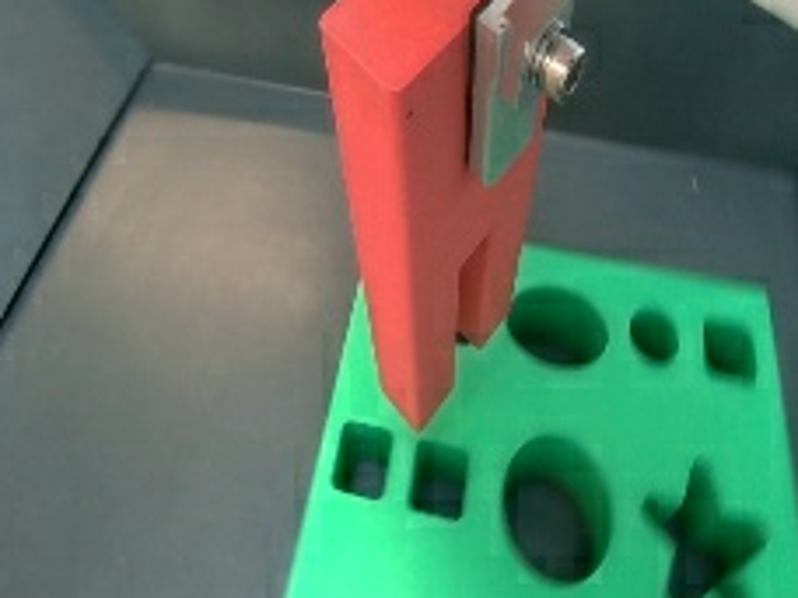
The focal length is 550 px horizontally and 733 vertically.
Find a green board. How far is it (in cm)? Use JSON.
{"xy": [610, 480], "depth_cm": 26.3}
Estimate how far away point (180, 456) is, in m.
0.326
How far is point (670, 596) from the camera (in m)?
0.277
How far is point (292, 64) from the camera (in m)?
0.451
